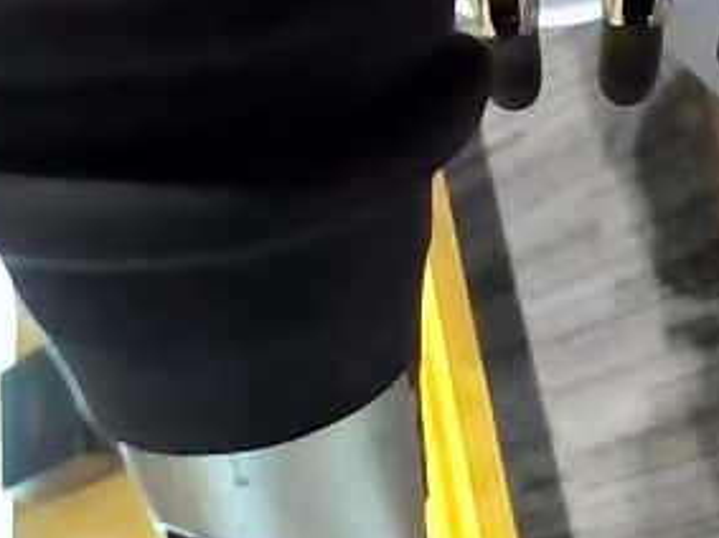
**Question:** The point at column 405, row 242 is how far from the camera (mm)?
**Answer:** 80 millimeters

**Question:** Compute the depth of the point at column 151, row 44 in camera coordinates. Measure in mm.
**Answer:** 57 millimeters

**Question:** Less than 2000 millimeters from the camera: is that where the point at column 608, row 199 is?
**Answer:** yep

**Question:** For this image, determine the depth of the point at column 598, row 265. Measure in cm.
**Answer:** 67.0 centimeters

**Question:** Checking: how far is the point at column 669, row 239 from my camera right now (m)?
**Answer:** 0.632 meters

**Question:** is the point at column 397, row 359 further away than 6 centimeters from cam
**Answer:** yep

